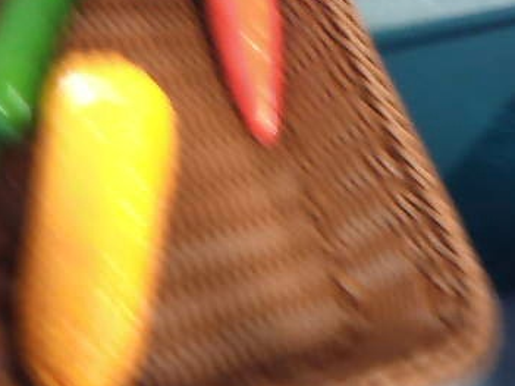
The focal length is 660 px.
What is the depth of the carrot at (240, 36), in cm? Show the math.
Real span ≈ 3.5 cm
Edge pixels: (213, 42), (284, 29)
Span in pixels = √((284 − 213)² + (42 − 29)²) = 72 px
Depth = focal length × real span ÷ span in pixels = 660 × 3.5 ÷ 72 = 32.1 cm
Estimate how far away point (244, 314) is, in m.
0.291
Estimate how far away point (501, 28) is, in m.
0.434
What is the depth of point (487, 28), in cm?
43.0
